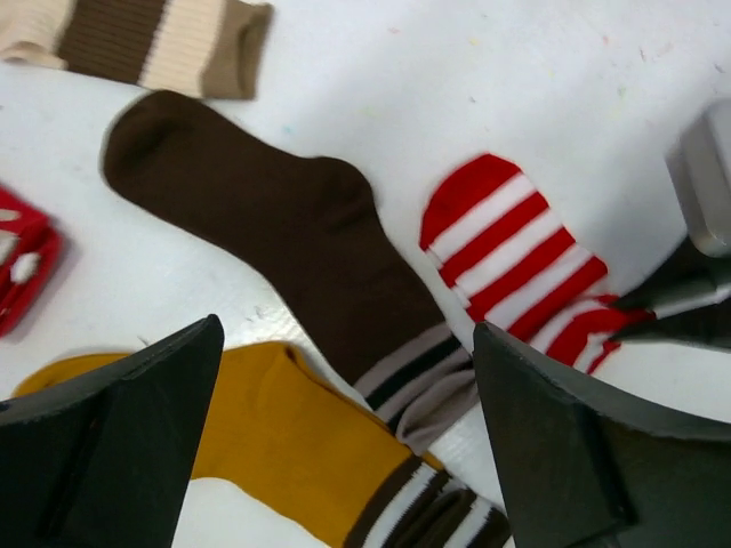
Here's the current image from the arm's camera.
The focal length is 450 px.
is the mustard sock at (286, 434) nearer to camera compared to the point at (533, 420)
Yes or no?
no

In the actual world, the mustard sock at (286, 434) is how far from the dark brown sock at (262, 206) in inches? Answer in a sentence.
The mustard sock at (286, 434) and the dark brown sock at (262, 206) sit about 5.8 inches from each other.

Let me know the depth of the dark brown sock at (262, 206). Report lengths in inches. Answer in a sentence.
The dark brown sock at (262, 206) appears at a camera distance of 11.6 inches.

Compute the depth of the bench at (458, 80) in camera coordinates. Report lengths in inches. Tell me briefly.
The depth of the bench at (458, 80) is 12.1 inches.

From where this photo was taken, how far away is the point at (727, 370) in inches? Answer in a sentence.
The camera is separated from the point at (727, 370) by 11.2 inches.

